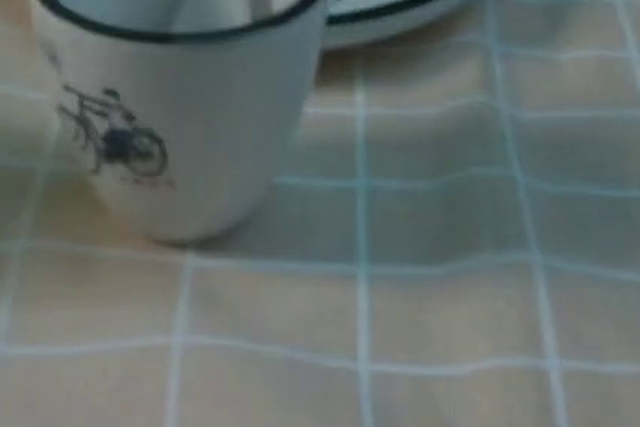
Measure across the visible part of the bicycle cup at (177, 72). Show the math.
True size ≈ 6.7 cm
Opposite edges: (42, 46), (305, 98)
Size in pixels = √((305 − 42)² + (98 − 46)²) = 268 px
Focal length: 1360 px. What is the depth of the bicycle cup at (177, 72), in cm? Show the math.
Distance from the camera = focal length × true size ÷ size in pixels = 1360 × 6.7 ÷ 268 = 34.0 cm
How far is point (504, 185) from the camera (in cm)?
40.6
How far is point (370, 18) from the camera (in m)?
0.44
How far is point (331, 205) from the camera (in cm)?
39.7
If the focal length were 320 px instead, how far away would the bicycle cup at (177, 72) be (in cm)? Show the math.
Distance from the camera = focal length × true size ÷ size in pixels = 320 × 6.7 ÷ 268 = 8.0 cm
